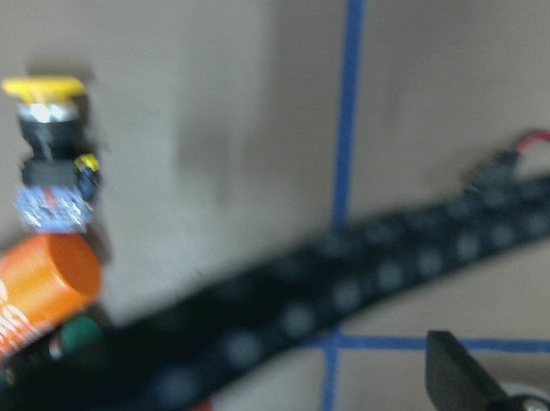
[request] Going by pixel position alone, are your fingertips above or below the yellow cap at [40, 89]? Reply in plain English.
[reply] In the picture, the fingertips are below the yellow cap at [40, 89].
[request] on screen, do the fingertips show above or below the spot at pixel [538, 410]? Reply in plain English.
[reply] In the 2D image, the fingertips are above the spot at pixel [538, 410].
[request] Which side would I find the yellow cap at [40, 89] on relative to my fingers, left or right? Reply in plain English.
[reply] To bring the tool in line with the yellow cap at [40, 89], nudge it left.
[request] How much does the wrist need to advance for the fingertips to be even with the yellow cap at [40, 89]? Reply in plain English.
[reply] The yellow cap at [40, 89] lies ahead of the gripper tips, along the gripper axis, by 6.8 centimeters.
